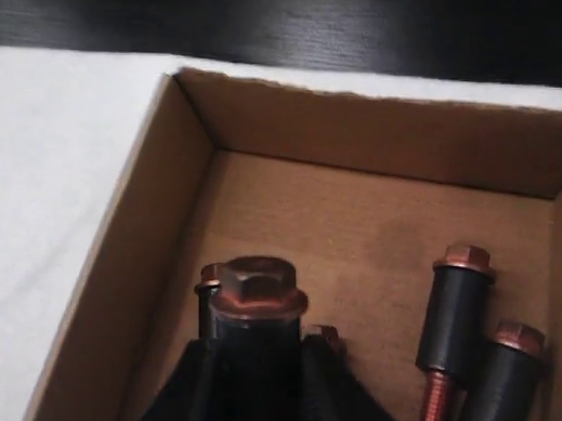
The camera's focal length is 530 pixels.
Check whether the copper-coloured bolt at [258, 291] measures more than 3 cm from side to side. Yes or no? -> No
